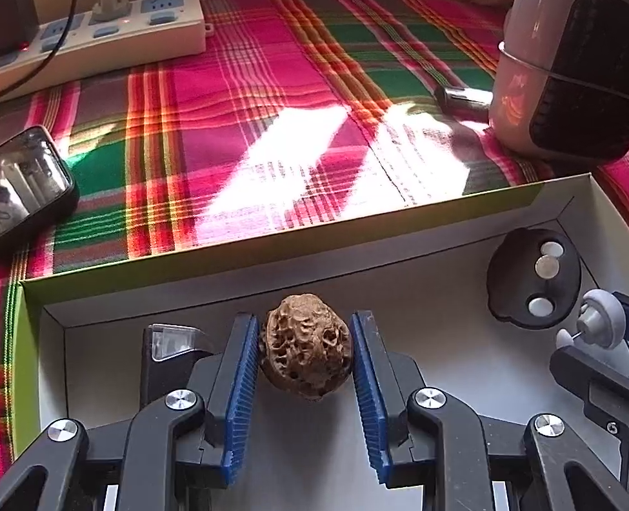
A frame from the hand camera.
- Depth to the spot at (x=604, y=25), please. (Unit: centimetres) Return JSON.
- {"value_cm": 13.1}
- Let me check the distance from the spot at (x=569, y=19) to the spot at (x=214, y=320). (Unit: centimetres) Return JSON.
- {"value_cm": 20.4}
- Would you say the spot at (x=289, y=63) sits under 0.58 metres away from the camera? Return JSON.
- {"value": true}
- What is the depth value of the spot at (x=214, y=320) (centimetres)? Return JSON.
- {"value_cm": 13.7}
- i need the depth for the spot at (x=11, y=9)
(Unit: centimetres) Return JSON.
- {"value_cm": 17.2}
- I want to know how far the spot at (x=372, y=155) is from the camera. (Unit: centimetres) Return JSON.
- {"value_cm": 19.7}
